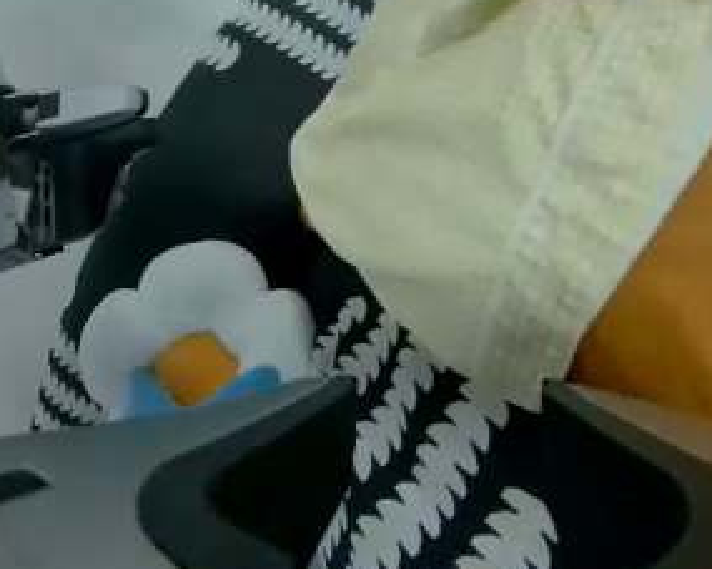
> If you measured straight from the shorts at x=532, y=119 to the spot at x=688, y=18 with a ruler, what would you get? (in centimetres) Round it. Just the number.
7
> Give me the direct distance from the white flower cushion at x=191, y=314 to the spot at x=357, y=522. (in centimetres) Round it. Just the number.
31
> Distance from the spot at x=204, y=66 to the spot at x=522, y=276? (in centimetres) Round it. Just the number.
52
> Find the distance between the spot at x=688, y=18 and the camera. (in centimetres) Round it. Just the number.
7
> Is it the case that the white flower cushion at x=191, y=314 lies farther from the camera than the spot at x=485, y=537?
yes
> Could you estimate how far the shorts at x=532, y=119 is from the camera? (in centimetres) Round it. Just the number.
12
